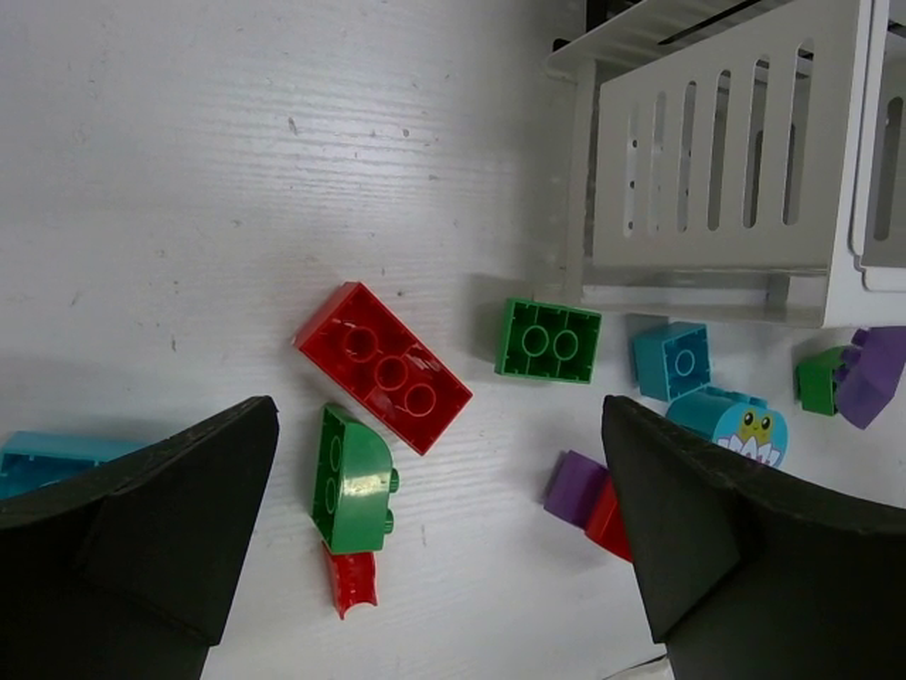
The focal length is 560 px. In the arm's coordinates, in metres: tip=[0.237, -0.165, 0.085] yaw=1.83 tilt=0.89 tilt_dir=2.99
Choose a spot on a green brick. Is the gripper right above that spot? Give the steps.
Green brick: pixel (356, 480)
Where the gripper would land: (368, 379)
Offset right in the picture ≈ -0.008 m
Offset up in the picture ≈ -0.034 m
Picture right, in the arm's axes = (cos(yaw), sin(yaw)) = (cos(1.83), sin(1.83)) = (-0.256, 0.967)
Picture up, in the arm's axes = (-sin(yaw), cos(yaw)) = (-0.967, -0.256)
Move = offset right · picture right + offset up · picture up = -0.008 · (-0.256, 0.967) + (-0.034) · (-0.967, -0.256) = (0.035, 0.001) m
Goal = tip + move = (0.237, -0.165) + (0.035, 0.001) = (0.272, -0.164) m
Length of the move = √(0.035² + 0.001²) = 0.035 m
Lined up (within 0.02 m)? 0.035 ≥ 0.02, so no
